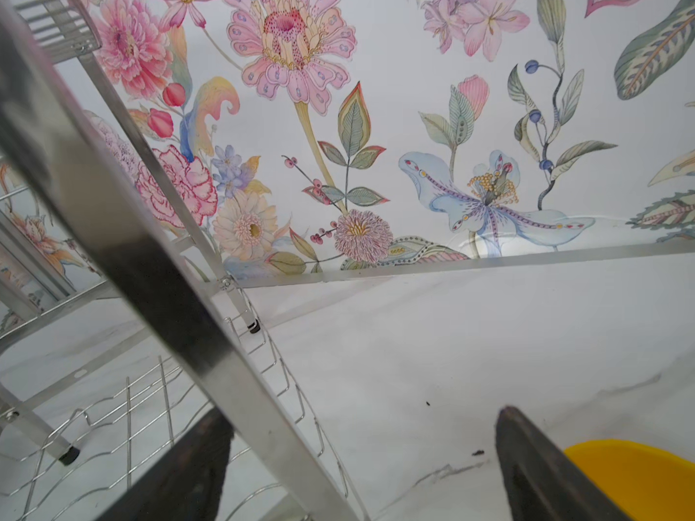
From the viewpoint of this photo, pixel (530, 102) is 33.2 cm away.
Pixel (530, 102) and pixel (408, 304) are 24.8 cm apart.
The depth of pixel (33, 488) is 37.8 cm.
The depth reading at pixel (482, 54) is 31.8 cm.
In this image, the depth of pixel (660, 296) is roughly 29.9 cm.
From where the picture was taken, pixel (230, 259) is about 59.0 cm away.
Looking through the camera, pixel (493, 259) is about 42.5 cm away.
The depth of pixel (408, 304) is 39.7 cm.
